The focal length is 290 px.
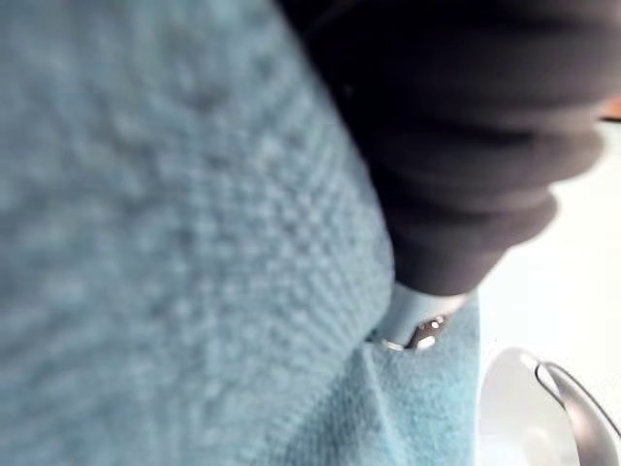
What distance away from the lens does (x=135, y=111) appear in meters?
0.077

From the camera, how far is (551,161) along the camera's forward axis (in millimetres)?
51

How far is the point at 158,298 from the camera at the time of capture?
0.271 feet

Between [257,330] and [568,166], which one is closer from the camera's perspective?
[568,166]

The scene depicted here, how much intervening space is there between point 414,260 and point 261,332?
0.188 feet

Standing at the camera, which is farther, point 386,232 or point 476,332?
point 476,332

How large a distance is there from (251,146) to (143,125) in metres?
0.029

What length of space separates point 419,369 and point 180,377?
6.3 cm

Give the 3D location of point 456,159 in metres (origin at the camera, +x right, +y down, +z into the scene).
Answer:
(0.024, -0.015, 0.051)

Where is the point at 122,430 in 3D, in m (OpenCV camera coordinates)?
(-0.036, 0.035, 0.054)

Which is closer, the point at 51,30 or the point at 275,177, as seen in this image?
the point at 51,30

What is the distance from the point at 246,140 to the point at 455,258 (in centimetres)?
6.8

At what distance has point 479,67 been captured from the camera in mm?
43

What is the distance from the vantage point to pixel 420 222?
61mm

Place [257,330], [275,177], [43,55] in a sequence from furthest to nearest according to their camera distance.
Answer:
1. [257,330]
2. [275,177]
3. [43,55]

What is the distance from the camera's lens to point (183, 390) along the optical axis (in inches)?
2.38

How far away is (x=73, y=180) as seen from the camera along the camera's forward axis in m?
0.074

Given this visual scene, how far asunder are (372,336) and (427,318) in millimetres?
16

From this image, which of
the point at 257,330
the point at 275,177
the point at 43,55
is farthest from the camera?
the point at 257,330

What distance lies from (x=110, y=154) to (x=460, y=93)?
8.3 cm

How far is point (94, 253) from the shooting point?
0.249ft

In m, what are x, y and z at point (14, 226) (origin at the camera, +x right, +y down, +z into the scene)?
(-0.071, -0.004, 0.069)

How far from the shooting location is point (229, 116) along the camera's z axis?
0.284ft
